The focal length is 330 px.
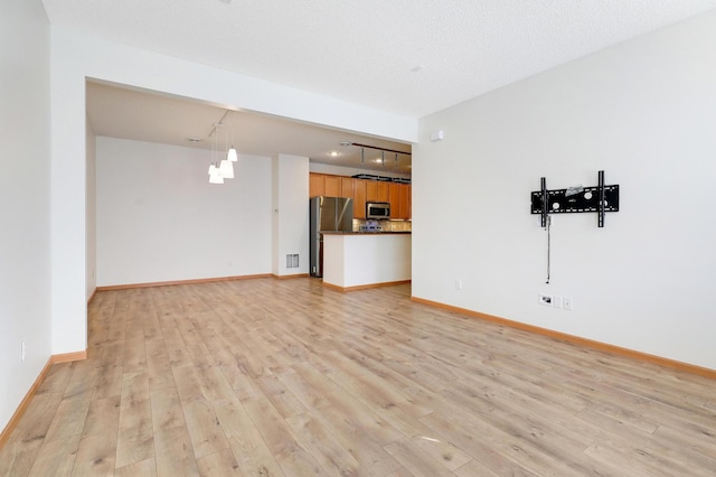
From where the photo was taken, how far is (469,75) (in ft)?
11.5

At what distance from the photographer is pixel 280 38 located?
283 centimetres

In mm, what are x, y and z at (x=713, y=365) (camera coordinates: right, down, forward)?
(2666, 953, 2473)

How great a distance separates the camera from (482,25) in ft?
8.55

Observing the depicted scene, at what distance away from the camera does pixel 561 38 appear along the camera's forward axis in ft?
9.23

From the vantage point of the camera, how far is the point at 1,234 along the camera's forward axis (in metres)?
1.68

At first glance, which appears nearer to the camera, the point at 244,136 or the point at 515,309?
the point at 515,309

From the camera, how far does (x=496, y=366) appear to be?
8.76 ft

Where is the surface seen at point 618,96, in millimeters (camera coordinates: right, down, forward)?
(2312, -1258, 2928)

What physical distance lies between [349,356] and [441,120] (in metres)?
3.38

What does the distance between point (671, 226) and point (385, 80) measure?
292 cm

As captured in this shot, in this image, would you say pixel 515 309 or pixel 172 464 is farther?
pixel 515 309

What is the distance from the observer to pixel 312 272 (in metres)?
7.55

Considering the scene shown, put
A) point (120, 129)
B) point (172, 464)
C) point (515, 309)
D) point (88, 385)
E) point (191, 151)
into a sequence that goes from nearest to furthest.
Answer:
point (172, 464) < point (88, 385) < point (515, 309) < point (120, 129) < point (191, 151)

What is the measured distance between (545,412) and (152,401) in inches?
97.0

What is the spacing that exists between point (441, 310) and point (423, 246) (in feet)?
3.15

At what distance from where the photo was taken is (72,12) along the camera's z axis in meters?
2.50

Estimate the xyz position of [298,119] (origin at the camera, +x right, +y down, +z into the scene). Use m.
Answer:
(-0.70, -1.39, 3.83)

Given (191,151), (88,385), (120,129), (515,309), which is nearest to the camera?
(88,385)

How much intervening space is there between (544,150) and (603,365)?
82.5 inches

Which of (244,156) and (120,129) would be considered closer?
(120,129)

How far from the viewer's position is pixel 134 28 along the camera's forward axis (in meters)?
2.67

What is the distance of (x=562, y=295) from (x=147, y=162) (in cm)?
693
